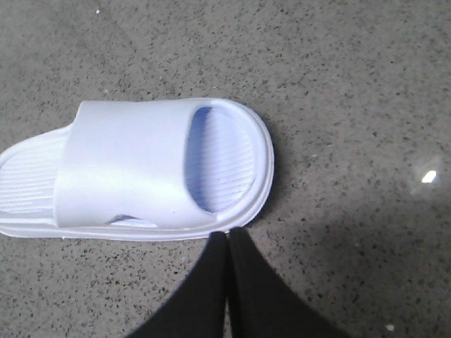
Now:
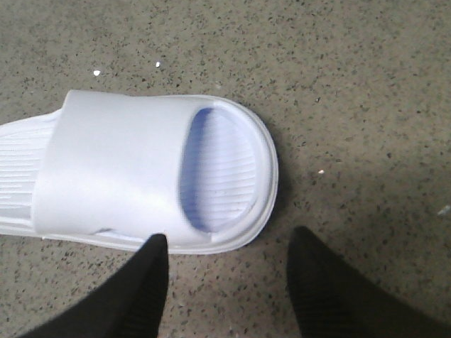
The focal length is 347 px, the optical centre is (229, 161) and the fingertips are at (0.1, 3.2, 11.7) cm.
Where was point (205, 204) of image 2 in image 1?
[210, 191]
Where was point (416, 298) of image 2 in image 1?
[410, 257]
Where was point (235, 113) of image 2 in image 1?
[232, 109]
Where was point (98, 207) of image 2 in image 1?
[113, 196]
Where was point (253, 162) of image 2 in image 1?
[250, 149]
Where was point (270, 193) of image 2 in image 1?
[268, 172]
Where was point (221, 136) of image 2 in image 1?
[221, 131]
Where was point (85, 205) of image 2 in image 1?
[102, 195]
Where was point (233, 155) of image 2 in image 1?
[232, 146]
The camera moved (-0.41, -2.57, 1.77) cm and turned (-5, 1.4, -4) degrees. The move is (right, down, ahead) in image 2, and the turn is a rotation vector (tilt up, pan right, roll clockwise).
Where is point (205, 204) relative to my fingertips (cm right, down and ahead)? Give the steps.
Match in image 1: (210, 191)
Lens distortion: small
With the camera's turn undone = (210, 191) rotated by (5, -1.4, 4) degrees = (201, 159)
Disparity in y = 159 − 204 = -45 px
Pixels from centre = 159 − 161 = -2 px
Depth = (focal length × move down − pixels from centre × move ahead) ÷ disparity = (347 × (-2.57) − (-2) × 1.77) ÷ (-45) = (-891.79 − (-3.54)) ÷ (-45) = -888.25 ÷ (-45) = 19.7 cm
Right of the camera = (x − centre x) × depth ÷ focal length = (205 − 229) × 19.7 ÷ 347 = -1.4 cm
Down from the camera = (y − centre y) × depth ÷ focal length = (204 − 161) × 19.7 ÷ 347 = 2.4 cm
From the fingertips = (right, down, depth) − fingertips = (-1.4, 2.4, 19.7) − (0.1, 3.2, 11.7) = (-1.5, -0.8, 8.0) cm
Between the fingers? no
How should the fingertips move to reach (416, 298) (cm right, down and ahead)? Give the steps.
Match in image 1: (410, 257)
Lens distortion: small
With the camera's turn undone = (410, 257) rotated by (5, -1.4, 4) degrees = (390, 236)
Disparity in y = 236 − 298 = -62 px
Pixels from centre = 236 − 161 = 75 px
Depth = (focal length × move down − pixels from centre × move ahead) ÷ disparity = (347 × (-2.57) − 75 × 1.77) ÷ (-62) = (-891.79 − 132.75) ÷ (-62) = -1024.54 ÷ (-62) = 16.5 cm
Right of the camera = (x − centre x) × depth ÷ focal length = (416 − 229) × 16.5 ÷ 347 = 8.9 cm
Down from the camera = (y − centre y) × depth ÷ focal length = (298 − 161) × 16.5 ÷ 347 = 6.5 cm
From the fingertips = (right, down, depth) − fingertips = (8.9, 6.5, 16.5) − (0.1, 3.2, 11.7) = (8.8, 3.3, 4.8) cm
Between the fingers? no
